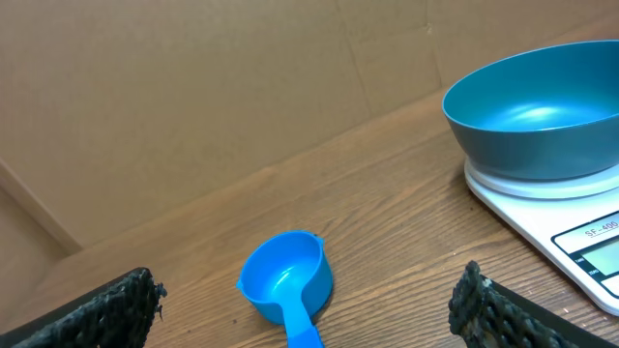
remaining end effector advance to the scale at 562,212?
approx. 14.4 centimetres
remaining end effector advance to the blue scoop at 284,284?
approx. 17.5 centimetres
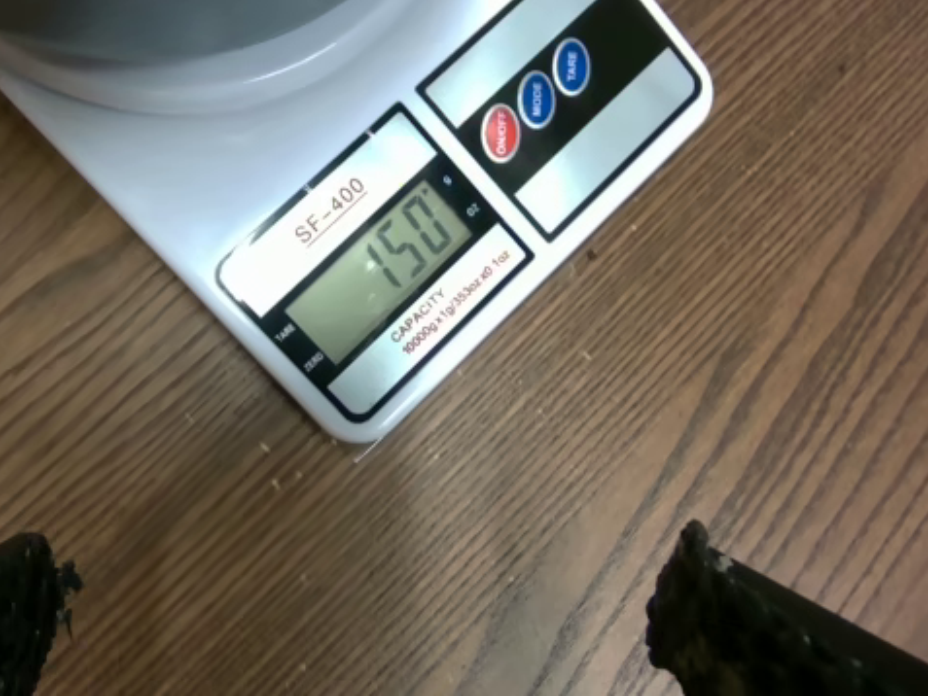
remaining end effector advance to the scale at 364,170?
approx. 9.9 centimetres
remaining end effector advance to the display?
approx. 9.2 centimetres
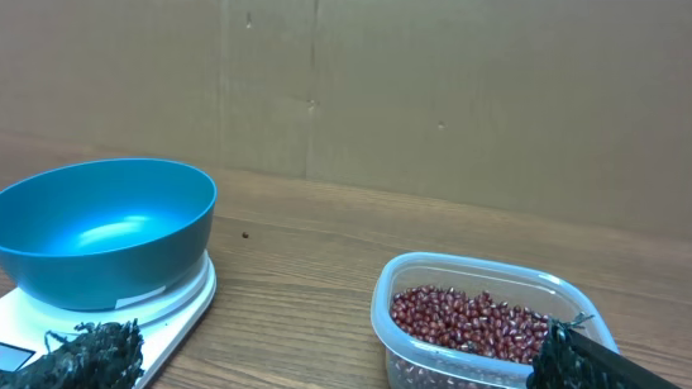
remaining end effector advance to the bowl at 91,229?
approx. 25.6 centimetres
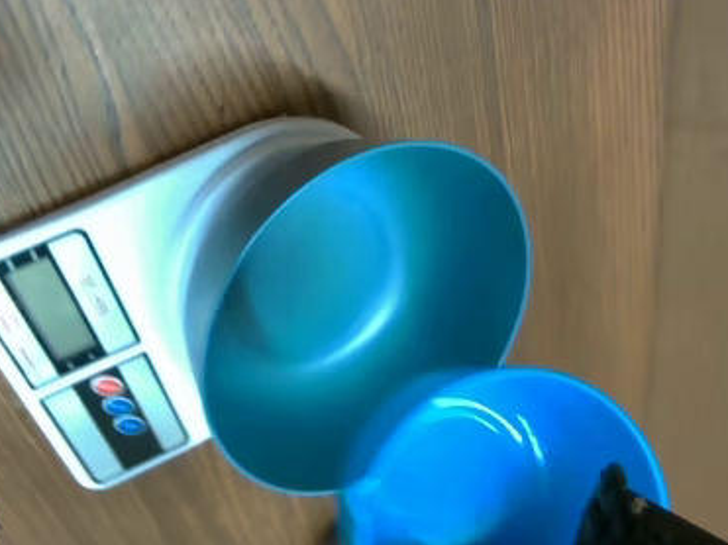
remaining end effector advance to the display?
approx. 17.8 centimetres
